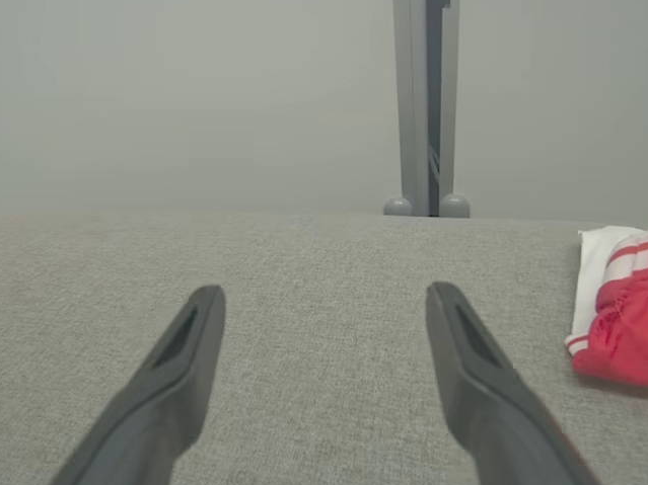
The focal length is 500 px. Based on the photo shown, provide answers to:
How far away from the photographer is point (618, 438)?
0.648 feet

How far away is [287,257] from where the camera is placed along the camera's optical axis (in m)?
0.344

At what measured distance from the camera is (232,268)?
336 mm

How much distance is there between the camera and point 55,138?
2.425 feet

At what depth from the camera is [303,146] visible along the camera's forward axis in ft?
2.176

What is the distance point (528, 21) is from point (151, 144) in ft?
1.692

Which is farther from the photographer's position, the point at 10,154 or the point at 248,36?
the point at 10,154

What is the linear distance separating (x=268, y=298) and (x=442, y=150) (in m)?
0.413

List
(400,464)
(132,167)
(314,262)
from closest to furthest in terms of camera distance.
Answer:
(400,464) < (314,262) < (132,167)

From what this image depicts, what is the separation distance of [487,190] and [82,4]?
0.576 m

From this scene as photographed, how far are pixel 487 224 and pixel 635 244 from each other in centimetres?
13.8

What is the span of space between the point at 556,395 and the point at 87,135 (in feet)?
2.343

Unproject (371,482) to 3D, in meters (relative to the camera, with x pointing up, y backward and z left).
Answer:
(-0.090, -0.192, -0.018)

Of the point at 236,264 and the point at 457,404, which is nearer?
the point at 457,404

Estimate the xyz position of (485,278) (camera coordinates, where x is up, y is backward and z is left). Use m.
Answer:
(-0.021, -0.298, -0.095)

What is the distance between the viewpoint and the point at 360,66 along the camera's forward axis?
59.2cm

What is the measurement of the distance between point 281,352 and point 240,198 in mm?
499

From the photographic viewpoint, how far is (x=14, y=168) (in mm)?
789

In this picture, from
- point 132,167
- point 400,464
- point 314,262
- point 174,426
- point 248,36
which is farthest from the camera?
point 132,167

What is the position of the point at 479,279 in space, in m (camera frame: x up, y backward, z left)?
(-0.022, -0.298, -0.091)

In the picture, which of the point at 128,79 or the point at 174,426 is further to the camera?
the point at 128,79

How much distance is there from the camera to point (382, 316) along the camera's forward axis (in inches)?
10.85

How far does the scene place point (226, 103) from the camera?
0.653 metres
